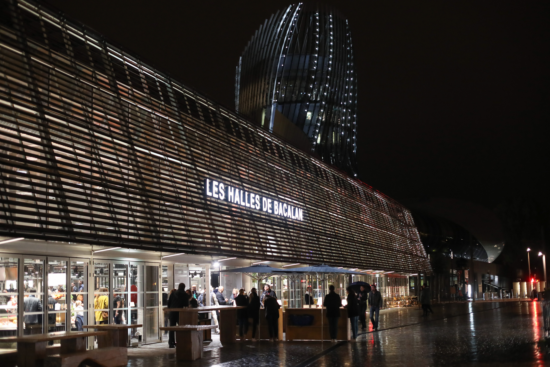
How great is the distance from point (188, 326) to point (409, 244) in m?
33.0

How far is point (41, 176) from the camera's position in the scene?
11.5 m

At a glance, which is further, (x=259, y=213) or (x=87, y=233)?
(x=259, y=213)

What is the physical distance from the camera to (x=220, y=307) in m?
16.3

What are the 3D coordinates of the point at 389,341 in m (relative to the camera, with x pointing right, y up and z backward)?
(3.37, -4.64, -17.19)

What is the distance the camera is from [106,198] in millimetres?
12984

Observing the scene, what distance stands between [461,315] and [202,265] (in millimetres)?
18407

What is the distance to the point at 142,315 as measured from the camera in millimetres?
15875

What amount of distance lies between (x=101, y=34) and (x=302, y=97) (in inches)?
2155

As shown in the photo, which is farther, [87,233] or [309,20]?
[309,20]

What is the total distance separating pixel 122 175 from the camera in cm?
1392

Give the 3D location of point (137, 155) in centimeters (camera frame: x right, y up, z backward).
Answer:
(-345, 71, -1468)

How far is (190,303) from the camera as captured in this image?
1691 cm

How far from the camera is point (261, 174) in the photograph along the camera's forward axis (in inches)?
862

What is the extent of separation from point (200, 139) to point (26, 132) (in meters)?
7.32

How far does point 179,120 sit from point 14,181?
7.18 m

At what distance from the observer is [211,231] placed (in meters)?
17.4

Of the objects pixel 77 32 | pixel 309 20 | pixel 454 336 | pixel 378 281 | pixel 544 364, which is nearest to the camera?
pixel 544 364

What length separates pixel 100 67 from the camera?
14.2 m

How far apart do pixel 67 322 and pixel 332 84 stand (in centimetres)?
6108

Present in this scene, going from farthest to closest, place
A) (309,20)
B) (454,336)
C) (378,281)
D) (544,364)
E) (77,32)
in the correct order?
1. (309,20)
2. (378,281)
3. (454,336)
4. (77,32)
5. (544,364)

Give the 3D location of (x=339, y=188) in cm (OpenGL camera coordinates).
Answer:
(352, -27, -3170)

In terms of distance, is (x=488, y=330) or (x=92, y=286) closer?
(x=92, y=286)
